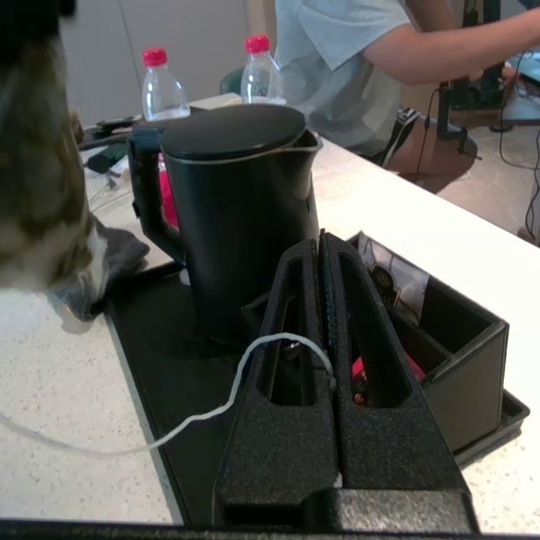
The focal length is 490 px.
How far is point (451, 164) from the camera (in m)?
1.423
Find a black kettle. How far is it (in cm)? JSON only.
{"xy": [238, 151], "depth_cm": 34.6}
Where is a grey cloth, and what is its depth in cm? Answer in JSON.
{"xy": [346, 94], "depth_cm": 113.7}
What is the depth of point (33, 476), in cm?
36.3
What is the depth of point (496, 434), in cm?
32.3
